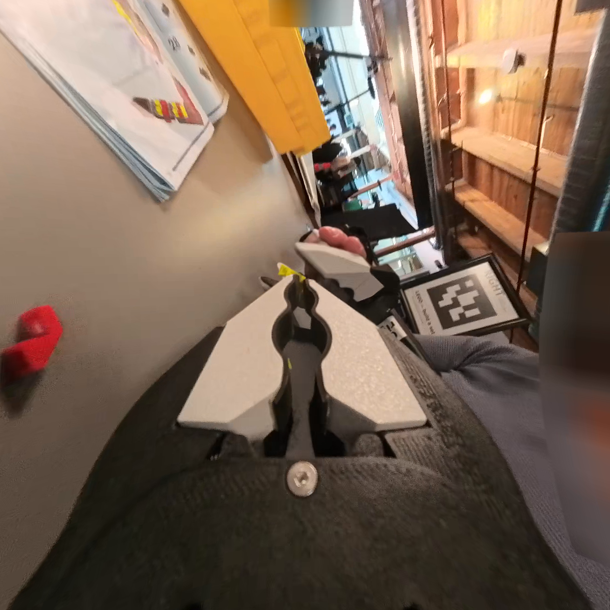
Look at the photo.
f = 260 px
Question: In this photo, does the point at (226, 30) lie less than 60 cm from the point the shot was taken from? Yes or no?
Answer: yes

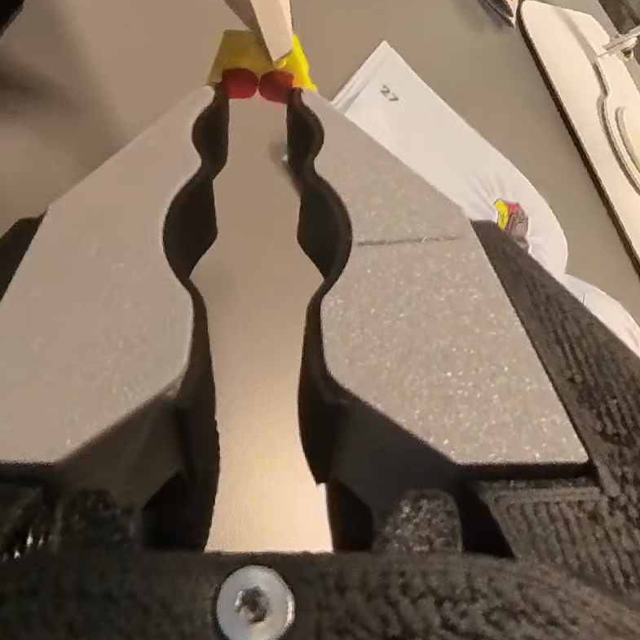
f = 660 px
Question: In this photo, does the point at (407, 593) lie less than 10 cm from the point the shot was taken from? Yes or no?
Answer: yes

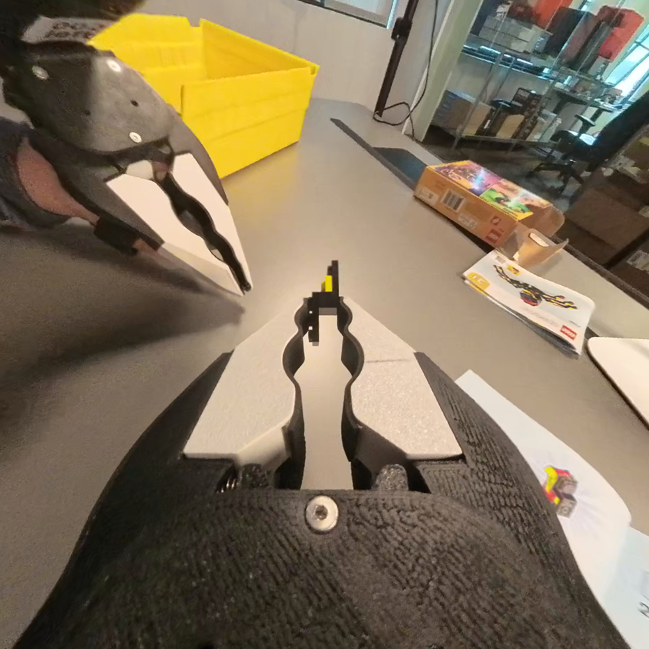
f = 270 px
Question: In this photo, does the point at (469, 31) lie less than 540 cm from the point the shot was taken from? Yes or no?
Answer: yes

